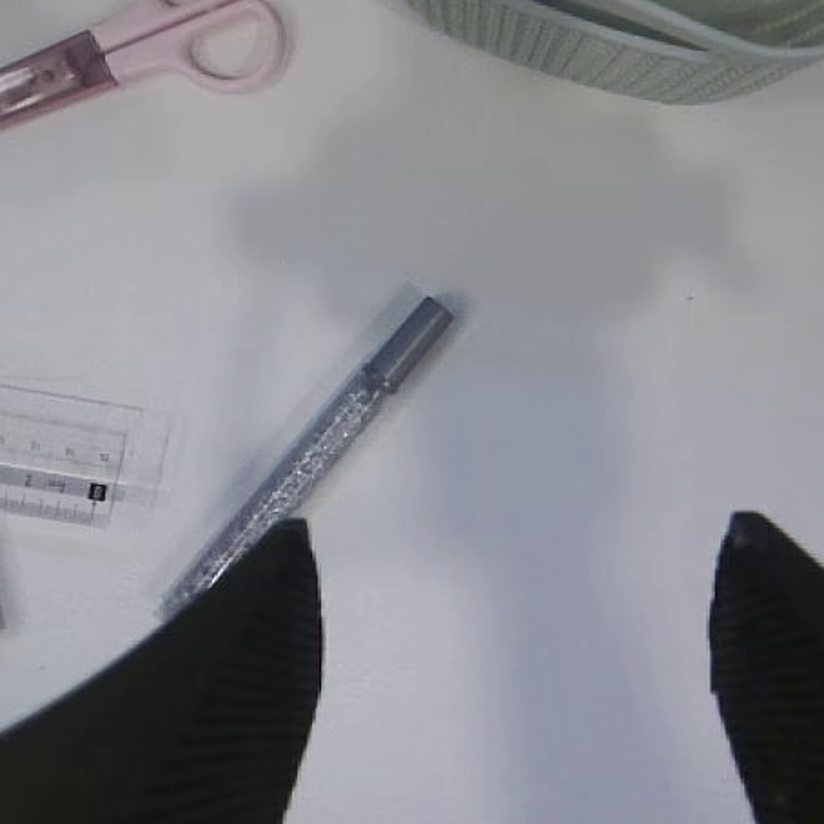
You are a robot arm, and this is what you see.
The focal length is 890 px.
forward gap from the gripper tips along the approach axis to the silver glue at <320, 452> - 14.5 cm
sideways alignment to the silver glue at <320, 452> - 5.8 cm left
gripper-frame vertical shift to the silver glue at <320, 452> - 7.1 cm down
